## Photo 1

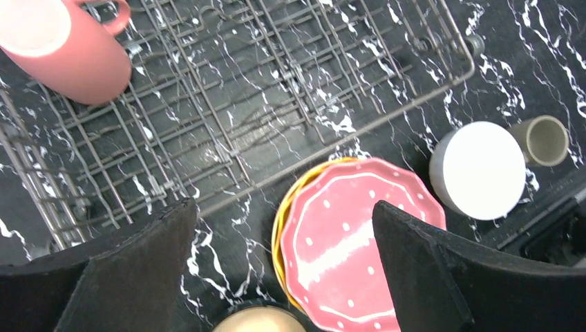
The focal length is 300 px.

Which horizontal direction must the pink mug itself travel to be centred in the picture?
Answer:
right
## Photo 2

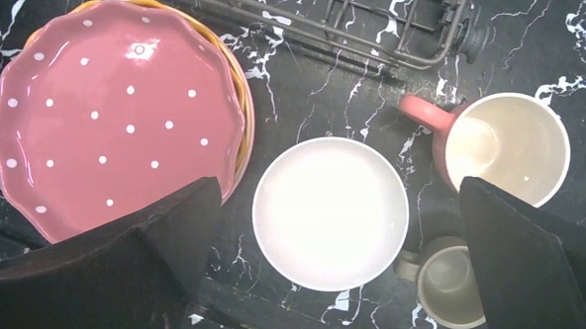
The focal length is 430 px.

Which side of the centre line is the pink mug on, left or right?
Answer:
right
